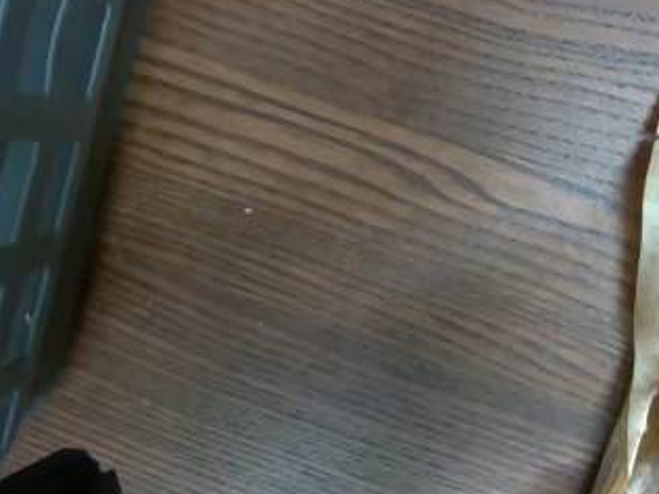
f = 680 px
far object point <92, 48> vs point <340, 397>:
Point <340, 397>.
distance from camera to point <134, 307>:
24.8 cm.
straight-line distance point <134, 307> to point <46, 282>:
5.0 cm.
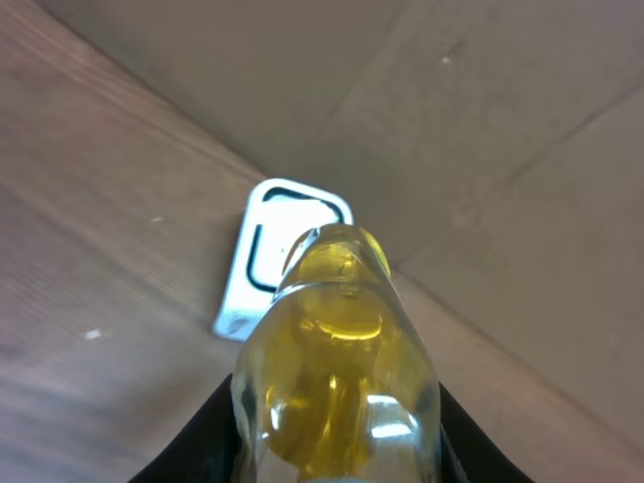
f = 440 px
far object point <383, 44> vs point <138, 244>:
Point <138, 244>.
distance from camera to point <232, 193>:
44.1 cm.
straight-line distance point <637, 438> to point <383, 44>:
50.4 cm.
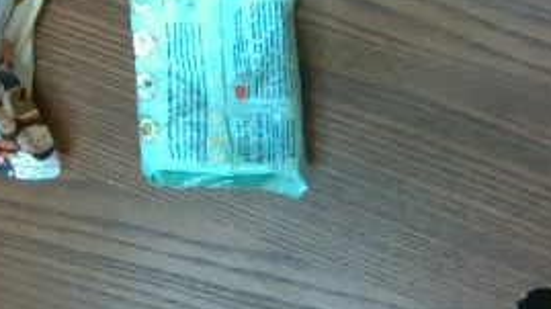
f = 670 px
far object point <531, 33> vs point <314, 289>:
Point <314, 289>.
distance from camera to point <150, 193>:
33.1 cm.
straight-line distance point <300, 9> to point <531, 33>:
9.3 cm.
